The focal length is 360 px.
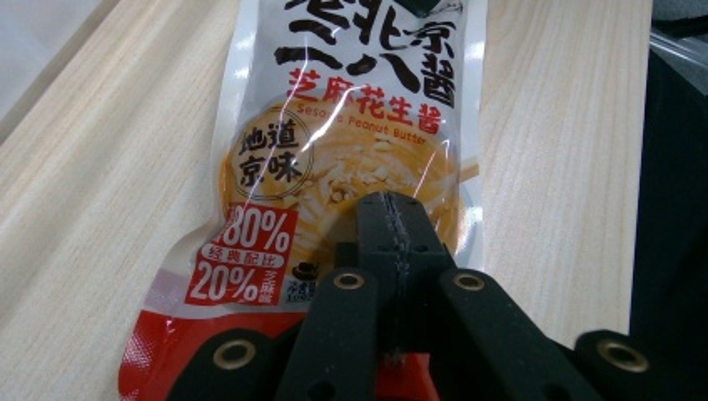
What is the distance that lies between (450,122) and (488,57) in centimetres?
6.6

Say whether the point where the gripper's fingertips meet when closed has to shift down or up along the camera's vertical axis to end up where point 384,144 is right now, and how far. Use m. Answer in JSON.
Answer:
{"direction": "up", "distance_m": 0.021}

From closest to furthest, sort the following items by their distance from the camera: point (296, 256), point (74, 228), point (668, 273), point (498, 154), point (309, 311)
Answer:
point (309, 311) → point (296, 256) → point (74, 228) → point (498, 154) → point (668, 273)

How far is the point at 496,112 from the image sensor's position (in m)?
0.14

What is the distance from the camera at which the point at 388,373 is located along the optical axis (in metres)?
0.08

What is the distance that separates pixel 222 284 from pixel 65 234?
0.06 metres

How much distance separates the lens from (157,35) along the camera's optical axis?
0.13m

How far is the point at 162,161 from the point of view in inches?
4.47

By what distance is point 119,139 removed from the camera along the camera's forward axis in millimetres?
114

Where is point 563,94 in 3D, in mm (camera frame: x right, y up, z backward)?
(85, 43, -145)

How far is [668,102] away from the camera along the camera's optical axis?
0.758 feet

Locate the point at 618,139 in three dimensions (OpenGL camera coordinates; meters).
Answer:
(0.104, 0.024, -0.142)

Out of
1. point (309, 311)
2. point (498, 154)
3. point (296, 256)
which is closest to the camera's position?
point (309, 311)

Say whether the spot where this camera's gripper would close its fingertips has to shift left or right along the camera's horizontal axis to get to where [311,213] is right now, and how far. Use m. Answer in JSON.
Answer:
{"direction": "left", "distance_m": 0.019}

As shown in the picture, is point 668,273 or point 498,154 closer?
point 498,154

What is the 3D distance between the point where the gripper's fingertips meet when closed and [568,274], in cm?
6.5

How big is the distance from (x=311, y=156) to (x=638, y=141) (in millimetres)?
138

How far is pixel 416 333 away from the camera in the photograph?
0.249ft

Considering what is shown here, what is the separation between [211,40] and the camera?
131 mm

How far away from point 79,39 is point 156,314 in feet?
0.33

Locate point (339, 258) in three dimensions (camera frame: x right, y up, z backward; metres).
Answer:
(-0.003, -0.013, -0.080)

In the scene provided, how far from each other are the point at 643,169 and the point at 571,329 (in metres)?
0.15

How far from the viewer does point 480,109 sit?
137 millimetres

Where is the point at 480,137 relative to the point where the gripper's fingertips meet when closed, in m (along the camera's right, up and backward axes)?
(0.037, 0.031, -0.019)

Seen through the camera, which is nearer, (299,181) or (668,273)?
(299,181)

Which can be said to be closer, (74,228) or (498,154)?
(74,228)

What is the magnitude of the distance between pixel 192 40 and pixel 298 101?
0.07 metres
